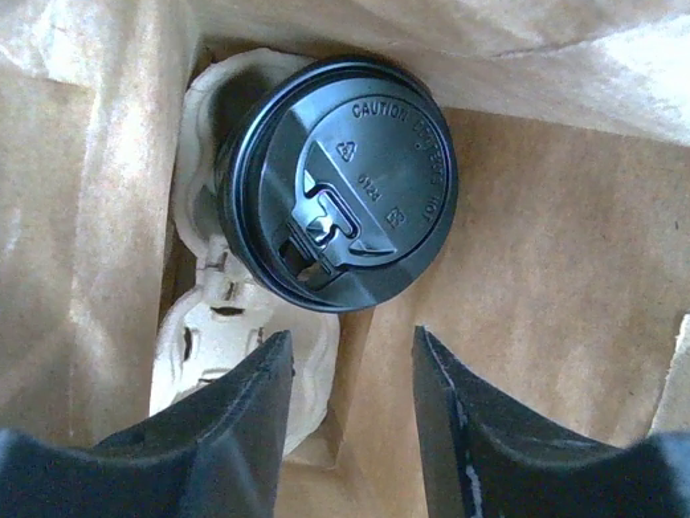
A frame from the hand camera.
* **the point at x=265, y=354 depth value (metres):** 0.121
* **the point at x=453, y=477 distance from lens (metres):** 0.080
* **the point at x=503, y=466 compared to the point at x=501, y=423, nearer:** point at x=503, y=466
